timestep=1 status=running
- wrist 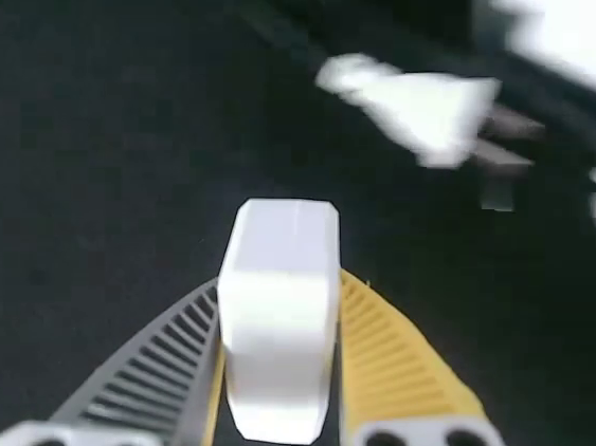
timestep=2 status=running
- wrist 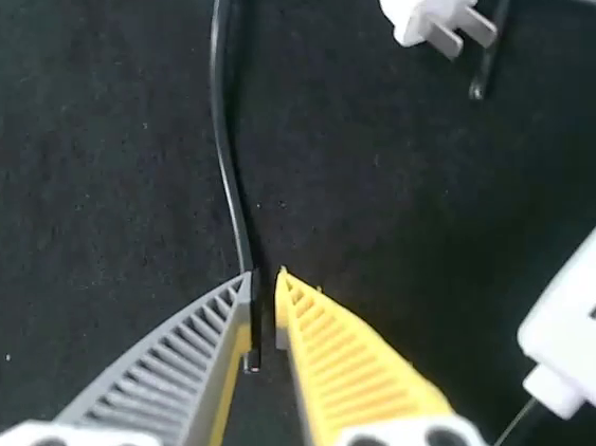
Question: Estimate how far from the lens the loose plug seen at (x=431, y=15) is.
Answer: 10.5 cm

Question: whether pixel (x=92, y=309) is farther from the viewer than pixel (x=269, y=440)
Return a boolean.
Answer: True

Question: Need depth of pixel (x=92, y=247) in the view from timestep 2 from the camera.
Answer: 14.1 cm

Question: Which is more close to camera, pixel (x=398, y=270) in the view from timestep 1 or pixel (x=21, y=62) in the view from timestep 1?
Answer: Pixel (x=398, y=270) in the view from timestep 1

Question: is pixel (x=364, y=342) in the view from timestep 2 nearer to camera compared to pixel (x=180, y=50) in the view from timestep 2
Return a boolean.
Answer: True

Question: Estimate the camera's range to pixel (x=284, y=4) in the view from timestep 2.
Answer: 13.1 cm

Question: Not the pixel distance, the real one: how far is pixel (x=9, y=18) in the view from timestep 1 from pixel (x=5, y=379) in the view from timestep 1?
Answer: 12.5 cm

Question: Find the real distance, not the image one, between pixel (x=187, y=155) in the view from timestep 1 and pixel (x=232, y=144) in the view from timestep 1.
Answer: 1.5 cm

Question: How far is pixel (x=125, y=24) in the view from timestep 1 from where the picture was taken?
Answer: 15.7 cm

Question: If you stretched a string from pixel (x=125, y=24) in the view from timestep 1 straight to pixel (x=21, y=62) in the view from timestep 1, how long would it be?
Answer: 4.1 cm

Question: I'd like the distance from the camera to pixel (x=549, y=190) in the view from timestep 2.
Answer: 10.3 cm

